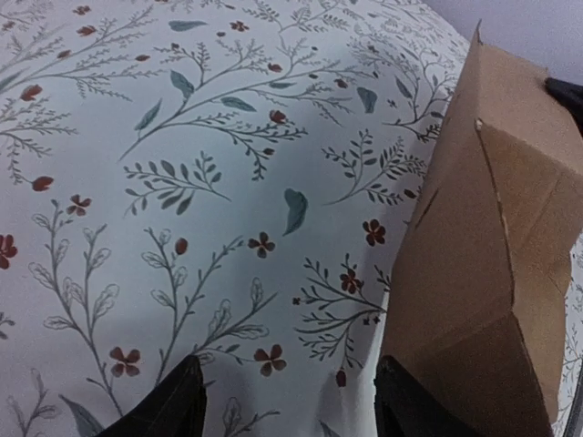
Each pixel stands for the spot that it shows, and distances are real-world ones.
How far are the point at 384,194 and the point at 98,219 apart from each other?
0.165m

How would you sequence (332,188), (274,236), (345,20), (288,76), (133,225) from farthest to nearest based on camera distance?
(345,20) → (288,76) → (332,188) → (274,236) → (133,225)

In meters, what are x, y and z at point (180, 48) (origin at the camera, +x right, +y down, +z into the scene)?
(-0.079, -0.120, 0.195)

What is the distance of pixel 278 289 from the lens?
142 mm

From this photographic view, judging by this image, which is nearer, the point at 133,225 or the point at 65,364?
the point at 65,364

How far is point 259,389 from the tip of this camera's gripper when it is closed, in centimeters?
3.7

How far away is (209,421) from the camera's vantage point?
105 mm

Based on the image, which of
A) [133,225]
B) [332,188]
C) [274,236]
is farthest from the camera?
[332,188]

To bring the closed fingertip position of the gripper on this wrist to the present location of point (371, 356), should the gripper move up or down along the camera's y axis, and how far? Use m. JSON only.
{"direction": "down", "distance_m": 0.019}

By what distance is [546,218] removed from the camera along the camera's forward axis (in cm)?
9.0

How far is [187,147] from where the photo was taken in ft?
0.526

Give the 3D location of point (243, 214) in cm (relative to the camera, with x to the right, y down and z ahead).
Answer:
(-2.3, 0.0, 15.4)

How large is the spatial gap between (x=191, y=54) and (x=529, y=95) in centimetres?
21.1

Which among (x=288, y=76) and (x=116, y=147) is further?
(x=288, y=76)

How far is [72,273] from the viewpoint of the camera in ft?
0.368

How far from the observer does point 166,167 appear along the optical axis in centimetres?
15.1

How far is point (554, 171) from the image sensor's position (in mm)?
81

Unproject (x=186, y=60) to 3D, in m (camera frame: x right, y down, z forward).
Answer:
(-0.072, -0.107, 0.191)

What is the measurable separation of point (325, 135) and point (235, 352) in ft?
0.468

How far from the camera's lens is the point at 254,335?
129 millimetres

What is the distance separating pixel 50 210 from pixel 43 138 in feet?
0.155

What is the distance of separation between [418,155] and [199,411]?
22.1cm

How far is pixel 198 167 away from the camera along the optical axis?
0.514 feet

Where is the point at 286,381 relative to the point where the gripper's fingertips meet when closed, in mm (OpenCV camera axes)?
(-1, 21, 31)

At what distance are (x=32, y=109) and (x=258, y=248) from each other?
0.161m

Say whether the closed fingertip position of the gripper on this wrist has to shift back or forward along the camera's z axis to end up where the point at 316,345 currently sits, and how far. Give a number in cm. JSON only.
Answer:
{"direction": "forward", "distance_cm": 4.3}

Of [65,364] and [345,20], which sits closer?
[65,364]
